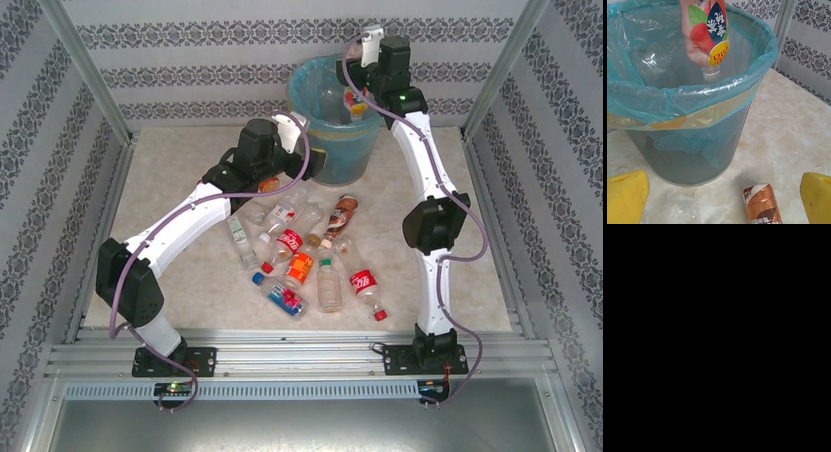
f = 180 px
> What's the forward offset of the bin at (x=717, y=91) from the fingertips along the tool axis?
~9.8 cm
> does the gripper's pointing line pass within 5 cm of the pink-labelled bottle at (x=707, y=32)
No
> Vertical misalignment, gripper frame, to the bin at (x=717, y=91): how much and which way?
Up: 1.4 cm
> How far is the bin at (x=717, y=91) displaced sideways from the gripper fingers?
Left: 0.7 cm
